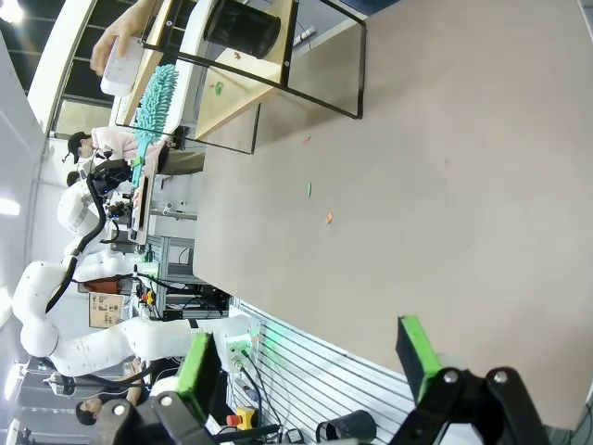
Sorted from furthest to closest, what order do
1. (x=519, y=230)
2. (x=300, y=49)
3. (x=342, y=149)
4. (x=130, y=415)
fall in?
(x=300, y=49) → (x=342, y=149) → (x=519, y=230) → (x=130, y=415)

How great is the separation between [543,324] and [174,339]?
913 mm

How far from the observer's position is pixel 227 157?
1006 mm

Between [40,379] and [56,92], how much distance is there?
176.65 inches

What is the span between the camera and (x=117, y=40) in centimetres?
54.4

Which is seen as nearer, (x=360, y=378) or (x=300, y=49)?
(x=360, y=378)

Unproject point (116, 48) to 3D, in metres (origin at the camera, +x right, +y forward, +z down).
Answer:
(-0.371, 0.543, -0.370)

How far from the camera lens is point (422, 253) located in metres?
0.413

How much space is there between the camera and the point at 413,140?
1.439 ft

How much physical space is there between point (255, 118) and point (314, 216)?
406 mm

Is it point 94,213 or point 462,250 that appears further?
point 94,213

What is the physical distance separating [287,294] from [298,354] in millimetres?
272

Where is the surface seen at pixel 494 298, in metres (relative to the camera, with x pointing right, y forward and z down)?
(0.219, 0.322, 0.076)

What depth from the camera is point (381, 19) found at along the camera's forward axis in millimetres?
501

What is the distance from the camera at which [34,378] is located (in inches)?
134.84

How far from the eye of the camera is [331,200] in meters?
0.577

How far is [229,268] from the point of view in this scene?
0.909 metres

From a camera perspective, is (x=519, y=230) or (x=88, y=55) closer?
(x=519, y=230)

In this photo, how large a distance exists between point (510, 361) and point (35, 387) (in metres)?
5.399

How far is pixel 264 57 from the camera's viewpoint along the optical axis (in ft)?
1.609

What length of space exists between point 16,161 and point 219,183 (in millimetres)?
4216

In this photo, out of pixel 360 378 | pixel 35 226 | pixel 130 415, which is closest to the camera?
pixel 130 415

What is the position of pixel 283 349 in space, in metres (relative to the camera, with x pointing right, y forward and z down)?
(-0.037, 0.899, 0.340)
